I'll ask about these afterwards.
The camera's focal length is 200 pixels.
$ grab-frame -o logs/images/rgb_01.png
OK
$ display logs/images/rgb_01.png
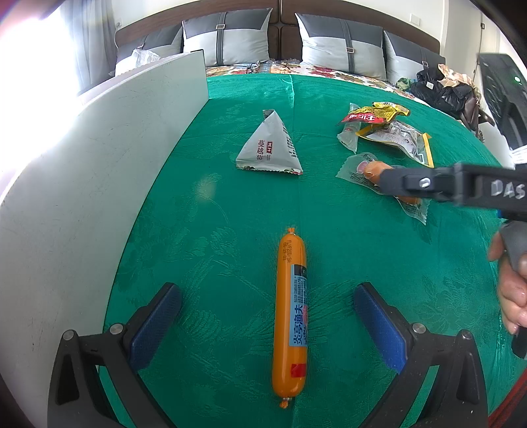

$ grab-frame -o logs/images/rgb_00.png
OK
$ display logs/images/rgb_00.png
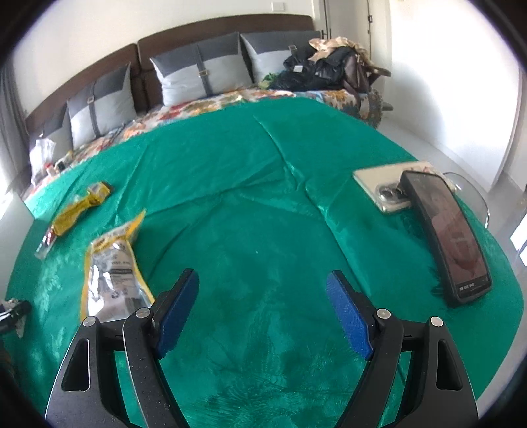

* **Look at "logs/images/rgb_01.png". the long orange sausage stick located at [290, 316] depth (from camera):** 3.4 inches
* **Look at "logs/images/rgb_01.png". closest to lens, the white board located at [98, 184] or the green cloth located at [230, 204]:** the white board
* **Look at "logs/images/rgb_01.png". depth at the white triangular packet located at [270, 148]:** 6.4 inches
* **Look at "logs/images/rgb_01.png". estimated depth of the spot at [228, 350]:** 3.5 inches
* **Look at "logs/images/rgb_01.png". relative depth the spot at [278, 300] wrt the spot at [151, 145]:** -2.7 inches
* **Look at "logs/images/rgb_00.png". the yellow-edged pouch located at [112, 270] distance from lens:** 5.5 inches
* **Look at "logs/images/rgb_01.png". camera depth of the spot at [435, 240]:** 5.0 inches
